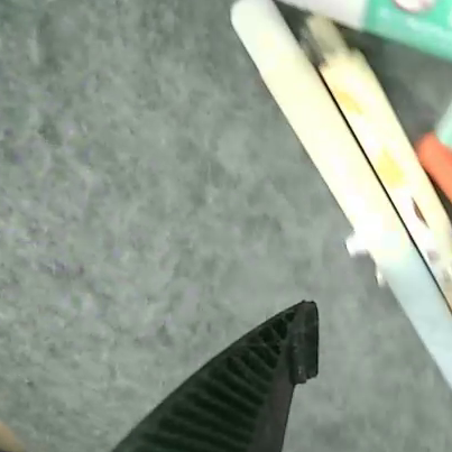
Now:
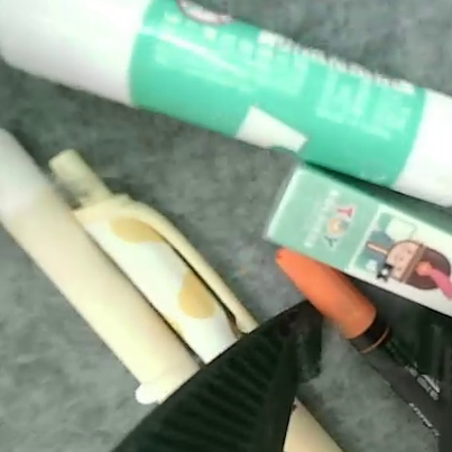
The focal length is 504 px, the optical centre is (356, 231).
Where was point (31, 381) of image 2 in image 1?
[257, 233]
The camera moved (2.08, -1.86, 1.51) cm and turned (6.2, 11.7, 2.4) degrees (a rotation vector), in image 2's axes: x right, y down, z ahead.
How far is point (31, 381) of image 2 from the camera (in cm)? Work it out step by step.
Same point in image 1: (257, 233)
Lens distortion: small
With the camera's turn undone = (257, 233) rotated by (-6.2, -11.7, -2.4) degrees = (144, 297)
Shift in x = 144 - 31 = 113 px
Pixels from centre = 144 - 356 = -212 px
Depth = (focal length * move right - pixels from centre * move ahead) / shift = (504 * 2.08 - (-212) * 1.51) / 113 = (1048.32 - (-320.12)) / 113 = 1368.44 / 113 = 12.1 cm
